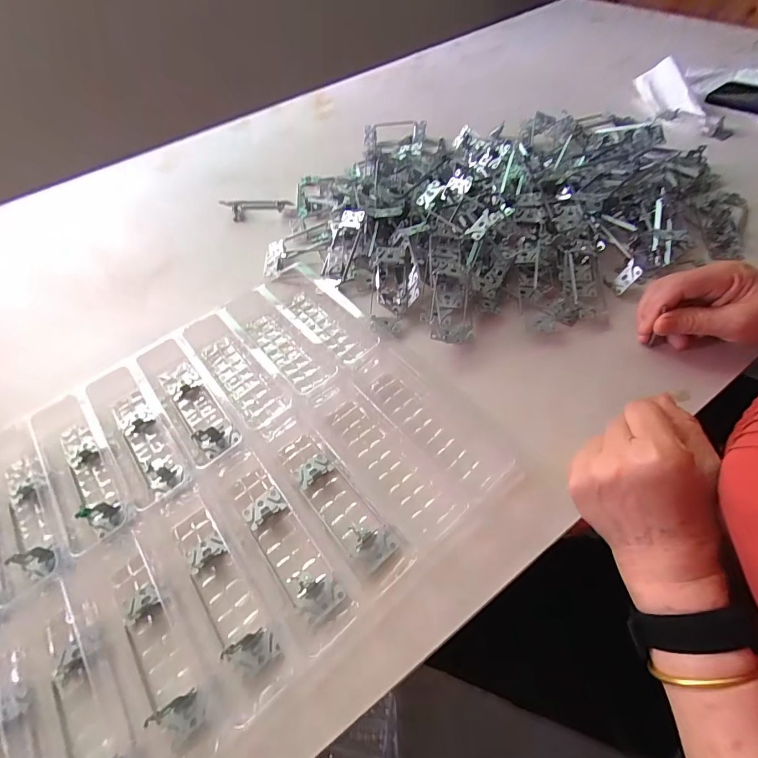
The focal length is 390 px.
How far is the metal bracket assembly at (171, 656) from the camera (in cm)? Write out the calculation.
Endpoints: (151, 583), (179, 751)
True span ≈ 11.6 cm
Span in the image = √((179 − 151)² + (751 − 583)²) = 170 px
Depth = focal length × true span / span in the image = 390 × 11.6 / 170 = 26.6 cm
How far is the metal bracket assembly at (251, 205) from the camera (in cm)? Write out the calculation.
Endpoints: (219, 204), (293, 204)
True span ≈ 11.0 cm
Span in the image = 293 − 219 = 74 px
Depth = focal length × true span / span in the image = 390 × 11.0 / 74 = 58.0 cm
